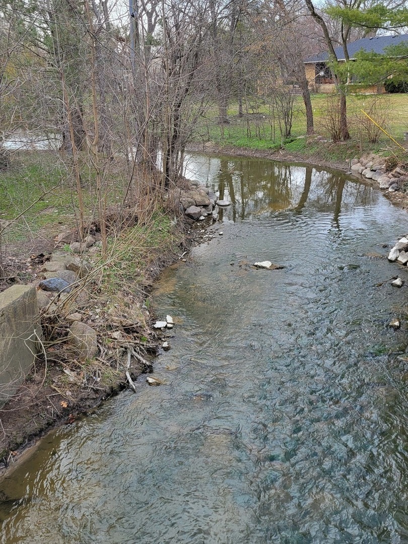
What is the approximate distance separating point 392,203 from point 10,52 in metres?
10.6

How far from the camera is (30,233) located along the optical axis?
5.93 m

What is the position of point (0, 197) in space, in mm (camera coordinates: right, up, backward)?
(-4839, 1781, -9922)

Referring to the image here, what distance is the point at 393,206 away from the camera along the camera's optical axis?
38.9ft

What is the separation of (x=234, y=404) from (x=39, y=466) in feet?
6.90

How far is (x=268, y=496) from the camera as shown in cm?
371

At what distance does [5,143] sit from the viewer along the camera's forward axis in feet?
20.9

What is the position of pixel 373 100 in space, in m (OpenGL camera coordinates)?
(6.48, 6.54, -15.94)

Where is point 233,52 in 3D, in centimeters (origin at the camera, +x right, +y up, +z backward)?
(86, 637, -1209)

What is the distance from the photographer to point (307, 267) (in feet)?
26.9

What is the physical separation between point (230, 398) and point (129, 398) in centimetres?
121

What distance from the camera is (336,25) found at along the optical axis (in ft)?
84.1

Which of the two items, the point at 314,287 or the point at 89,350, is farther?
the point at 314,287

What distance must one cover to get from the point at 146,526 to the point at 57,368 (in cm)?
218

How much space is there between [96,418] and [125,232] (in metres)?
4.30

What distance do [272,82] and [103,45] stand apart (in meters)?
13.0

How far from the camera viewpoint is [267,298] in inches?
279

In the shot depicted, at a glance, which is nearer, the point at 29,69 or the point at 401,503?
the point at 401,503

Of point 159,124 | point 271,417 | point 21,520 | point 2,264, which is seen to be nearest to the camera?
point 21,520

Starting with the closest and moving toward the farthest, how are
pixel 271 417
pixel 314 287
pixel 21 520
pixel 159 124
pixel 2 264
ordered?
pixel 21 520 < pixel 271 417 < pixel 2 264 < pixel 314 287 < pixel 159 124

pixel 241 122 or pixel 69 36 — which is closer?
pixel 69 36

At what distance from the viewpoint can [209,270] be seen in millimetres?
8336

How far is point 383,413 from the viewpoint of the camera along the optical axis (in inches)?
179
